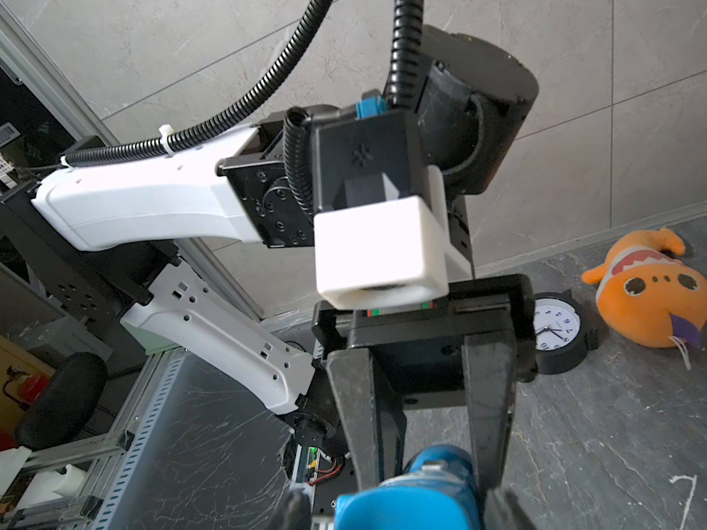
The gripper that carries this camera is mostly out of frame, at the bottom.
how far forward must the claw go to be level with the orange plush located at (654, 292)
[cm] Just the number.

33

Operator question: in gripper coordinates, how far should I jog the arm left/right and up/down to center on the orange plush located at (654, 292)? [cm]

28 right, 11 down

